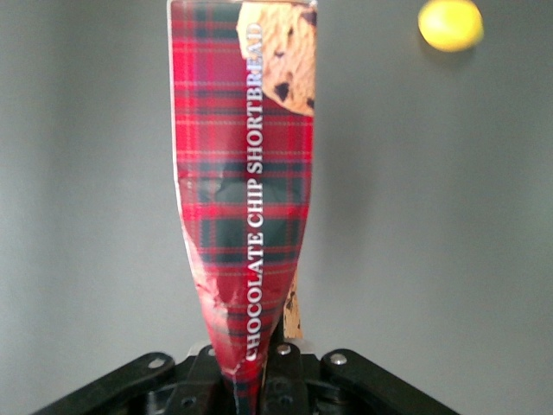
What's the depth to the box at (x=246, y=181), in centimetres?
9.9 cm.
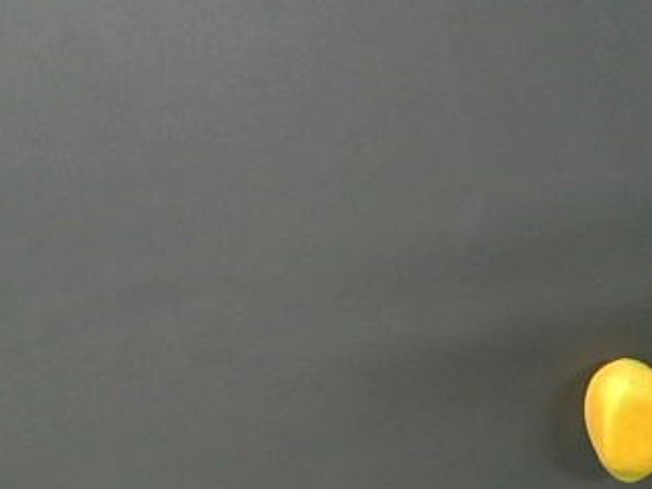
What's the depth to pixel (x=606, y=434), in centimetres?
51.6 cm.
